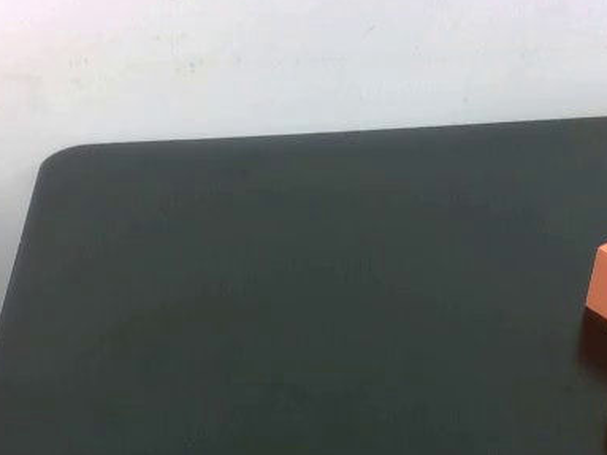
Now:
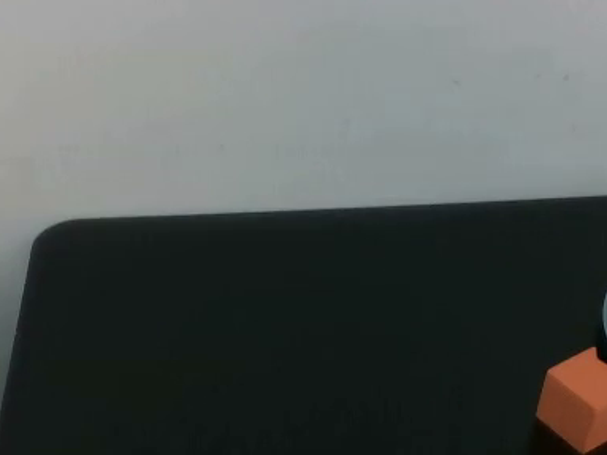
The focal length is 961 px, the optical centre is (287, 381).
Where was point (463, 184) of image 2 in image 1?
[494, 99]
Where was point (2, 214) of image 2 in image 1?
[8, 136]
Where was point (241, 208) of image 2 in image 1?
[260, 128]
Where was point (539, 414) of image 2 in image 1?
[589, 302]
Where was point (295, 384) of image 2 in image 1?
[321, 280]
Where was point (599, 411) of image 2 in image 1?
out of view
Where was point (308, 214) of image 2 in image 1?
[330, 134]
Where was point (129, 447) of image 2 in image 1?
[141, 338]
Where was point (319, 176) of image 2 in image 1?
[341, 90]
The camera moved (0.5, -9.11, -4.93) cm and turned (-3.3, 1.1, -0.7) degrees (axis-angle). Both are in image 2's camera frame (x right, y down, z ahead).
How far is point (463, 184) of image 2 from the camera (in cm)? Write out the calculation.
In image 1: (494, 99)
Lens distortion: small
With the camera's turn undone = (494, 99) rotated by (3.3, -1.1, 0.7) degrees = (482, 42)
Parallax in y = 42 − 184 = -142 px
Pixels from centre = 42 − 381 = -339 px
Depth = (focal length × move down − pixels from centre × move ahead) ÷ parallax = (961 × (-9.11) − (-339) × (-4.93)) ÷ (-142) = (-8754.71 − 1671.27) ÷ (-142) = -10425.98 ÷ (-142) = 73.4 cm
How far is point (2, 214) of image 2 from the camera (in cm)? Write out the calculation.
In image 1: (8, 136)
Lens distortion: small
With the camera's turn undone = (8, 136) rotated by (3.3, -1.1, 0.7) degrees = (-14, 71)
Parallax in y = 71 − 214 = -143 px
Pixels from centre = 71 − 381 = -310 px
Depth = (focal length × move down − pixels from centre × move ahead) ÷ parallax = (961 × (-9.11) − (-310) × (-4.93)) ÷ (-143) = (-8754.71 − 1528.3) ÷ (-143) = -10283.01 ÷ (-143) = 71.9 cm
